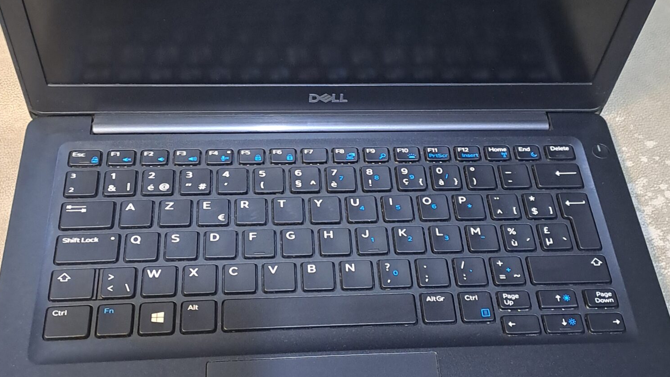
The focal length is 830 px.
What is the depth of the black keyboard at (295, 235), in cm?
40.0
